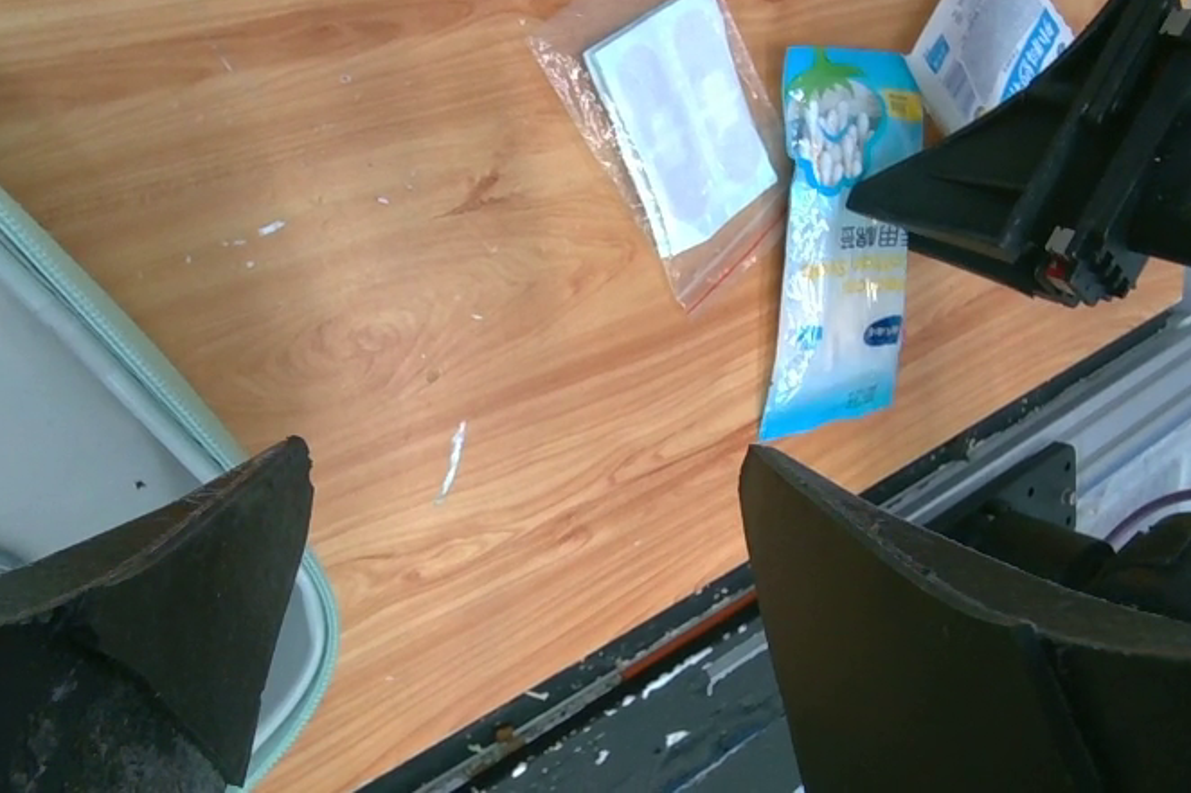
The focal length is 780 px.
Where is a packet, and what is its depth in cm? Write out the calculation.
Location: (853, 117)
Opposite edges: (832, 419), (857, 51)
Apparent span = √((857 − 832)² + (419 − 51)²) = 369 px
Real span ≈ 17.1 cm
Depth = focal length × real span / apparent span = 780 × 17.1 / 369 = 36.1 cm
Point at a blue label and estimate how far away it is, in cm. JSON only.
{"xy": [880, 335], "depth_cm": 38.3}
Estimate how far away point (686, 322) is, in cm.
33.5
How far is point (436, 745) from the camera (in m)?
0.317
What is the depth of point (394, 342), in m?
0.275
